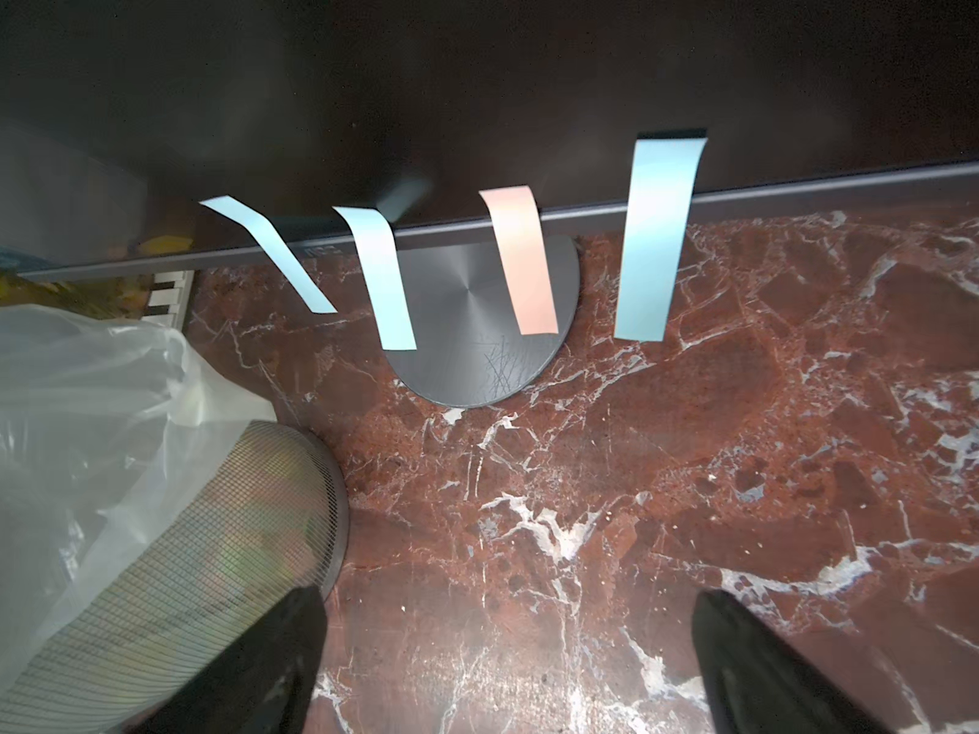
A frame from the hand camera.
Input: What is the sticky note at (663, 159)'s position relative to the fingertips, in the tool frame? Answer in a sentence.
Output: Shift 4.8cm to the right, 8.5cm up and 7.9cm forward.
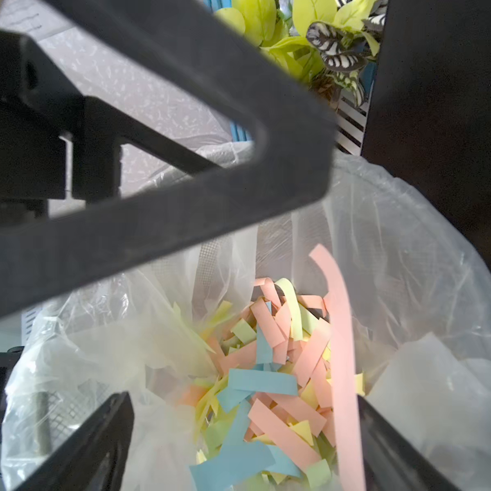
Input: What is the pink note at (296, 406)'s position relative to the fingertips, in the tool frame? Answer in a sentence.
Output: Shift 6.2cm to the right, 17.3cm down and 12.2cm forward.
